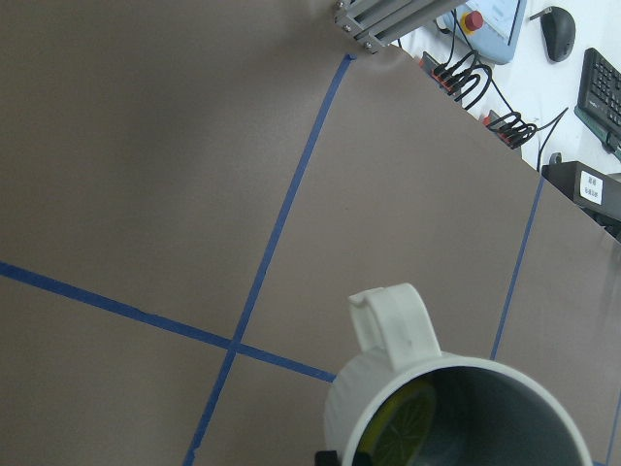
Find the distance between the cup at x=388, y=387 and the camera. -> 0.184 m
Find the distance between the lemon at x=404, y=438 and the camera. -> 0.233 m
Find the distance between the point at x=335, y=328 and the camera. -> 0.516 m
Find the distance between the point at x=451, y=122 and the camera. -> 0.615 m
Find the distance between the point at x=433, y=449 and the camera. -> 0.245 m
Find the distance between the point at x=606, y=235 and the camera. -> 0.829 m
